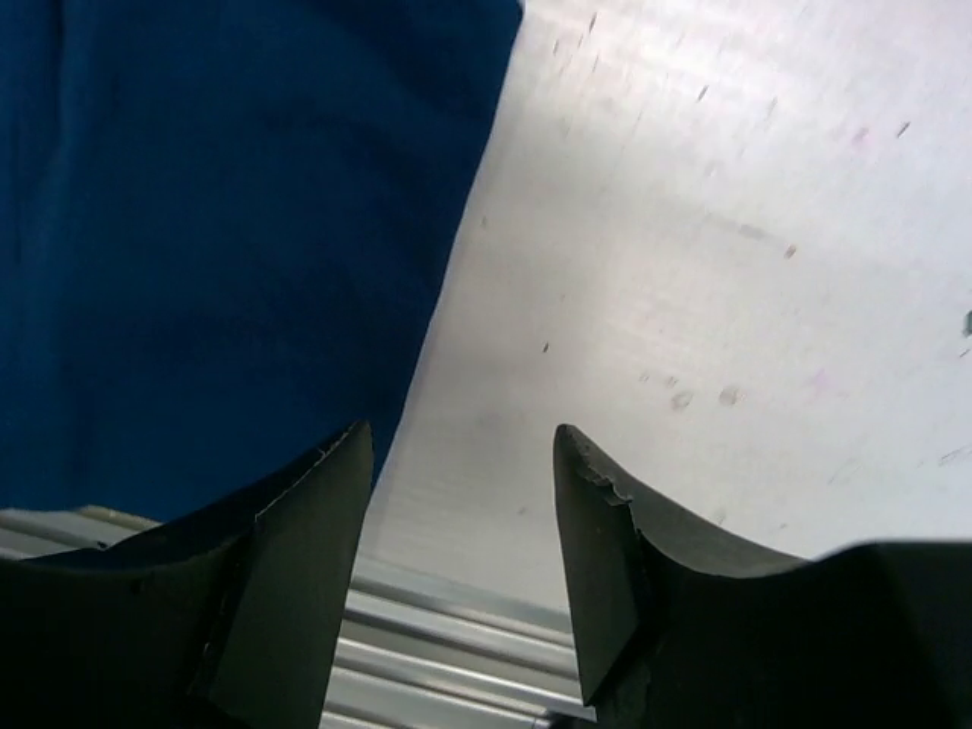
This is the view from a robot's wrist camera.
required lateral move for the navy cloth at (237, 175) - Left
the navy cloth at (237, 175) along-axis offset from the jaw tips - 2.7 inches
